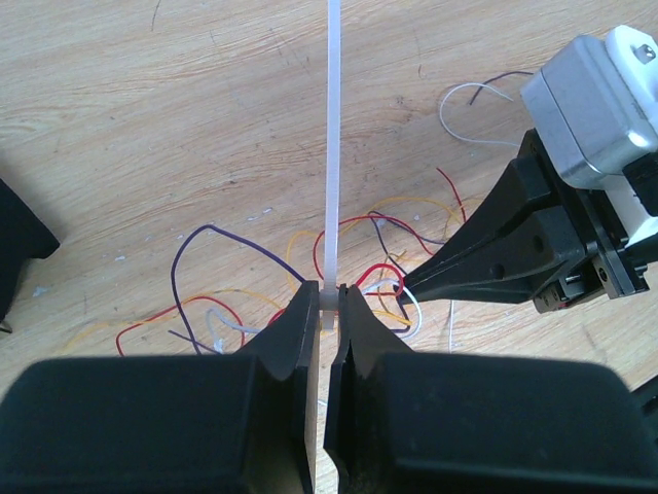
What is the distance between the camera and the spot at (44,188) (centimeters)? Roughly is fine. The camera is 35 cm from the spot at (44,188).
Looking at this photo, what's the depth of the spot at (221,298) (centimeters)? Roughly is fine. 35 cm or so.
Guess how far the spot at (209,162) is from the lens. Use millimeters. About 370 mm.
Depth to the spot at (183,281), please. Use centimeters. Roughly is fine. That's 34 cm.
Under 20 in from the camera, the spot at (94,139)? yes
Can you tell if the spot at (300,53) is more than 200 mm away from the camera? yes
